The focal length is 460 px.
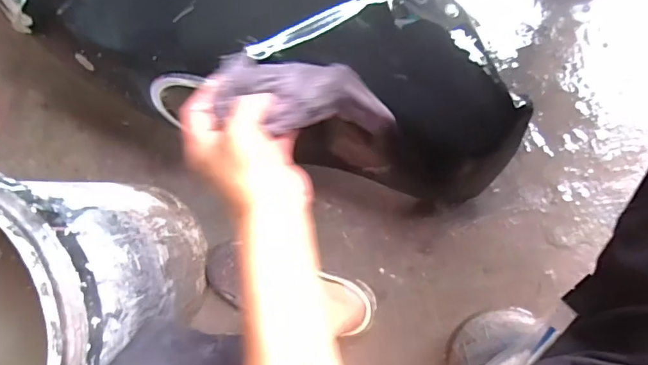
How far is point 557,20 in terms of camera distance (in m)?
0.671

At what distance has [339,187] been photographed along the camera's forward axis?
0.718 m

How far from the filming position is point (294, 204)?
0.365 meters

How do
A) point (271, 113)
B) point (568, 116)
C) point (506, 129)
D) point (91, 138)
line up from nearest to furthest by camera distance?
point (271, 113), point (506, 129), point (568, 116), point (91, 138)

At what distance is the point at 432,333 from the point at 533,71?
0.422 m

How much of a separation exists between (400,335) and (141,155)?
1.710ft

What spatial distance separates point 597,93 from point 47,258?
2.373 feet

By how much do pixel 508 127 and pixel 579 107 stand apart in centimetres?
19.6

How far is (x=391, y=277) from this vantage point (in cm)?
70.6

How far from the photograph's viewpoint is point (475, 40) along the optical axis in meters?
0.510

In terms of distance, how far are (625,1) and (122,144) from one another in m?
0.802

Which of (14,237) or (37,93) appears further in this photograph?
(37,93)

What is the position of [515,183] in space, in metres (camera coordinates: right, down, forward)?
(0.287, 0.001, 0.686)

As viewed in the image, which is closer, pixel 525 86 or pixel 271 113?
pixel 271 113

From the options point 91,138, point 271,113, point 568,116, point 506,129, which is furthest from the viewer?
point 91,138

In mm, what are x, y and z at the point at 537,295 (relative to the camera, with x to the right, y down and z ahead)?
(318, 168, 677)

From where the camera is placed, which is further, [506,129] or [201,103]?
[506,129]

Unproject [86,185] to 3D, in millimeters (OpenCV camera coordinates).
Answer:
(-311, 4, 596)

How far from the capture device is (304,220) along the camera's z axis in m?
0.367

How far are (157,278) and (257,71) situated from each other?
1.036ft

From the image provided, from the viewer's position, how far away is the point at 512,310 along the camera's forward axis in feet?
2.203

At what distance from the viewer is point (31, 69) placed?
2.670ft

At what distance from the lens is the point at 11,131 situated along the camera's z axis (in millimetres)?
822
